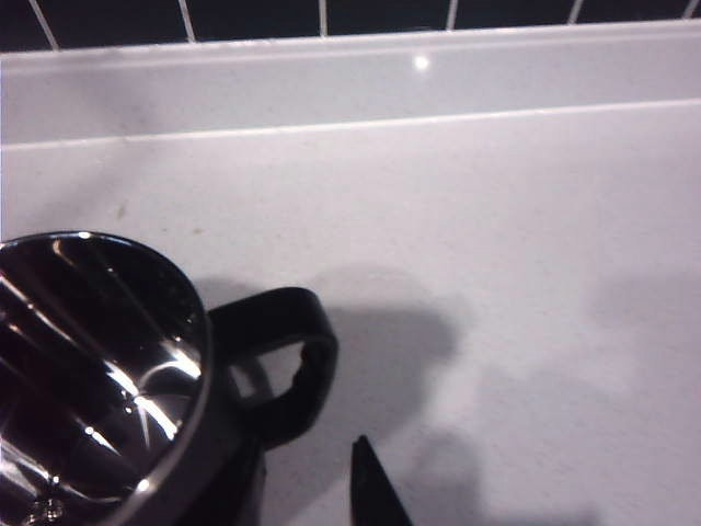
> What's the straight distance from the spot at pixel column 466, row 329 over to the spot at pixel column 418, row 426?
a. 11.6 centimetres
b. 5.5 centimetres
b.
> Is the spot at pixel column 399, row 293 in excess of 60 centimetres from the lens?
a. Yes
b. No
b.
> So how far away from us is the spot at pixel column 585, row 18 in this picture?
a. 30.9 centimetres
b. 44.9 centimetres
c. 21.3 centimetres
a.
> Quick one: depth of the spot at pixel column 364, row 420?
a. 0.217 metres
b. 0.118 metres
a.
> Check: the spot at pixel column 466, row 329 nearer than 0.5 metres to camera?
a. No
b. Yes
b.
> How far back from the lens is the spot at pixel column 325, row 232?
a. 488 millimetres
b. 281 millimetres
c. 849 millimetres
b.
